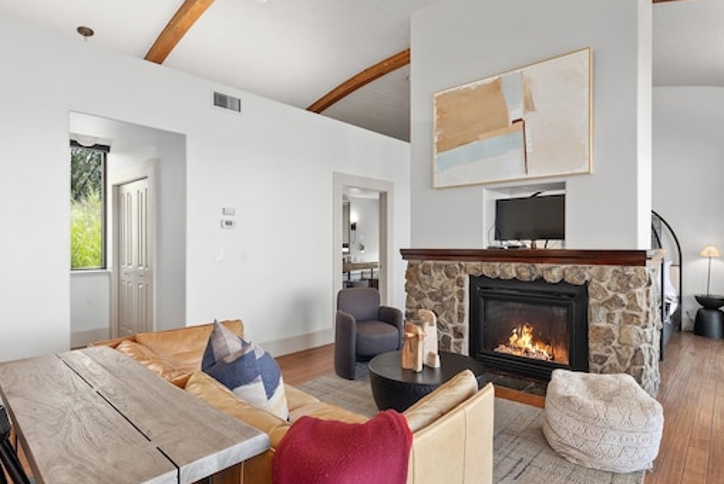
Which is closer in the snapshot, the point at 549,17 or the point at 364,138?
the point at 549,17

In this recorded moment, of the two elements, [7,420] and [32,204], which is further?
[32,204]

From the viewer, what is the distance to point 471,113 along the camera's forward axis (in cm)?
403

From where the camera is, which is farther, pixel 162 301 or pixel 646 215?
pixel 162 301

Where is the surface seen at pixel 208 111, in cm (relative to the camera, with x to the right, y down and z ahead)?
(-157, -133, 435)

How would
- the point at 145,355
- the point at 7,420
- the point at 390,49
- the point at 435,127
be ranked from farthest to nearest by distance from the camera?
the point at 390,49 > the point at 435,127 > the point at 145,355 > the point at 7,420

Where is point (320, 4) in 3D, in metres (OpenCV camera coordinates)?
(-0.41, -2.35, 4.22)

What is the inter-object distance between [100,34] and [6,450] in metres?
4.22

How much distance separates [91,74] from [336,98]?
10.3 feet

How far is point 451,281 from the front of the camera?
4.22 metres

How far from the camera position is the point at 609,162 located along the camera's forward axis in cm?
334

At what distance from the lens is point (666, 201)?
634 centimetres

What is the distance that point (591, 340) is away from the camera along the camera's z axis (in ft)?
11.2

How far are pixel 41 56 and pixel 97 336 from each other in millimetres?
3676

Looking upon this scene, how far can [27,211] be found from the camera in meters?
3.26

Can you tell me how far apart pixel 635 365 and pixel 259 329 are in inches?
143

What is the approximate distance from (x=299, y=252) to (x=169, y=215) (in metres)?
1.52

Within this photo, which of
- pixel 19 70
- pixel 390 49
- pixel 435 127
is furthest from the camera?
pixel 390 49

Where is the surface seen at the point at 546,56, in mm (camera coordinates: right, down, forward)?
(1602, -1605, 3643)

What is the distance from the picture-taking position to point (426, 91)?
443 cm

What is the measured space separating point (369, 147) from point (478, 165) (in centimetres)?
240

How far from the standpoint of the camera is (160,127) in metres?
4.01

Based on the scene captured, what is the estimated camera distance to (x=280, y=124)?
4.99 m
